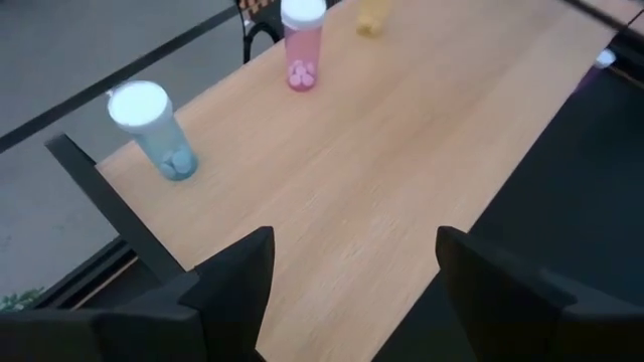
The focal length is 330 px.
Would you say the white cap located at (x=139, y=105) is closer to the viewer than the yellow bottle located at (x=369, y=18), or farther from the viewer?
Options: closer | farther
Answer: closer
Tell me whether the white cap located at (x=139, y=105) needs to go down or up in the image to reach the yellow bottle located at (x=369, y=18).
Options: up | down
Answer: up
Seen from the wrist camera, is moving the pink bottle located at (x=307, y=43) toward the white cap located at (x=139, y=105) a move to the right or to the left?
Options: left | right
Answer: left
From what you can see, is the white cap located at (x=139, y=105) too wide to fit between fingers opened to 0.06 meters?
Options: Yes | No
Answer: No
